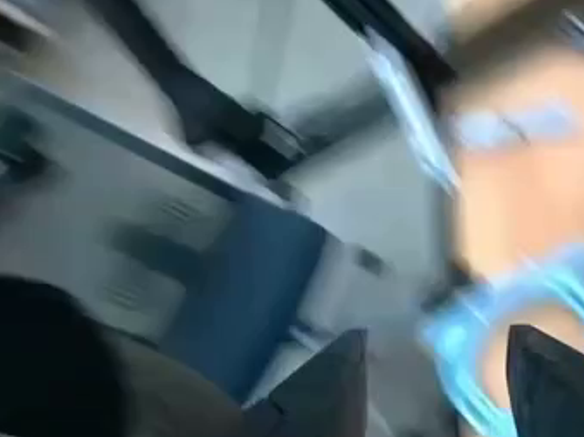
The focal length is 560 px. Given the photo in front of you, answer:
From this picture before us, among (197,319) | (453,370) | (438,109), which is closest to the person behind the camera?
(453,370)

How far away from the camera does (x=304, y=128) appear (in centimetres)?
76.2

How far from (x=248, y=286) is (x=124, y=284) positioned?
343mm

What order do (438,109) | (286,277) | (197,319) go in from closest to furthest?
(438,109), (286,277), (197,319)

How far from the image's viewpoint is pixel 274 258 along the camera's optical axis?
1.216m

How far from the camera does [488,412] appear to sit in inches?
15.13

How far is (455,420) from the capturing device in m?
0.419

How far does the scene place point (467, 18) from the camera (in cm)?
61.1

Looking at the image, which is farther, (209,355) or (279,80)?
(279,80)

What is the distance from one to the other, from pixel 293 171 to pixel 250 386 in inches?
22.13

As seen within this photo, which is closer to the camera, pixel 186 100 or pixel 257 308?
pixel 186 100

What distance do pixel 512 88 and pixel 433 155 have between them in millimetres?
104

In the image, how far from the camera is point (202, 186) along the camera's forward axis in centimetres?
144.5

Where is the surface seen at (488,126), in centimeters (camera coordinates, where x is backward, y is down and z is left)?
(-52.1, -9.0, -19.1)

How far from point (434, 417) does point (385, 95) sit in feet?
1.285

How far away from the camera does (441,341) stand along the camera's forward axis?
44.6 cm

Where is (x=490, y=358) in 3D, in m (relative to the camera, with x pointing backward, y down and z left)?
(-0.419, 0.112, -0.158)

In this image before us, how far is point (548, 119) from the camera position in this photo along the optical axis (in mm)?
474

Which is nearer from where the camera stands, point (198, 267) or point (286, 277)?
point (286, 277)

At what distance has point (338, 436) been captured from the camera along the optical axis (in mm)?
69

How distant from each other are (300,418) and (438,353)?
40.4cm

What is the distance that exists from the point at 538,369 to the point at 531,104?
19.05 inches

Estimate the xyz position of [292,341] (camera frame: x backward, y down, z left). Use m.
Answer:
(-1.135, 0.252, -0.003)
